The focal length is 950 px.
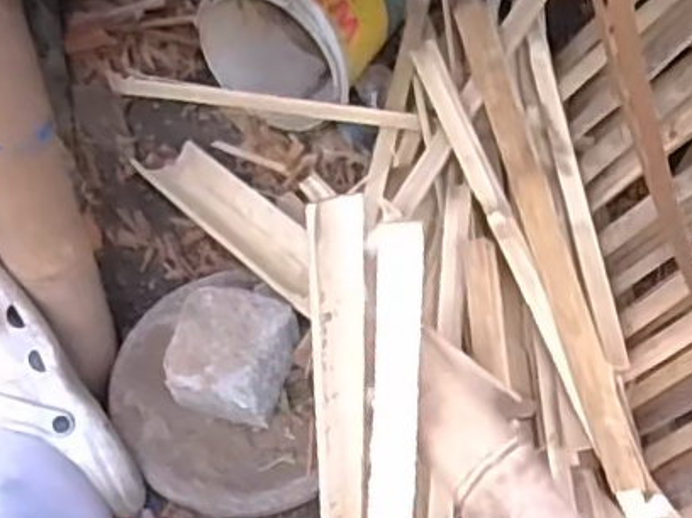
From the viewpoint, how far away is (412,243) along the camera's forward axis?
1.482ft

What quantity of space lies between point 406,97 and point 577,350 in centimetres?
37.2

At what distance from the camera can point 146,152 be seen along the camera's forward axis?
3.586 ft

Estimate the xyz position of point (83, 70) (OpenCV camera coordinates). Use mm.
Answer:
(-315, -223, 1155)

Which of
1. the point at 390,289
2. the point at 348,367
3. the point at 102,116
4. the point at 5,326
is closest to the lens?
the point at 390,289

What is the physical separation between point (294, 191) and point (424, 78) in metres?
0.179

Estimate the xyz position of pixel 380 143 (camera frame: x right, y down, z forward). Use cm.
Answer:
(3.5, -11.8, 101.1)

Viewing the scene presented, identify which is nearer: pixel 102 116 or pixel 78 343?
pixel 78 343

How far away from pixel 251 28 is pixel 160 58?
12.8 cm

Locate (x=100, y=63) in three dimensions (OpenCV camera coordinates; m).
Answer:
(-0.299, -0.235, 1.176)

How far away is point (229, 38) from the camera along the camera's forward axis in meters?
1.104

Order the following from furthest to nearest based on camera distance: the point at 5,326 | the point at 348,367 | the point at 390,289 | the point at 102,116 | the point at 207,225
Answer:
the point at 102,116, the point at 207,225, the point at 5,326, the point at 348,367, the point at 390,289

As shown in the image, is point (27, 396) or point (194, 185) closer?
point (27, 396)

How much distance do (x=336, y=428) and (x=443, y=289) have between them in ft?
1.242

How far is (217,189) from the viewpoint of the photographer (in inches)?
39.61

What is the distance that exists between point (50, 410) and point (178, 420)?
0.134 meters

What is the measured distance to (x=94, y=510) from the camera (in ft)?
2.502

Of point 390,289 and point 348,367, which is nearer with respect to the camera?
point 390,289

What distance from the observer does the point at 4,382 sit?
29.48 inches

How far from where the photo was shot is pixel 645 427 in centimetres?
83.5

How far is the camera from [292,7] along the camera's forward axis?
3.168 ft

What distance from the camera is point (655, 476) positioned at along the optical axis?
31.42 inches

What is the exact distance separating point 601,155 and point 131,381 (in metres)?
0.492
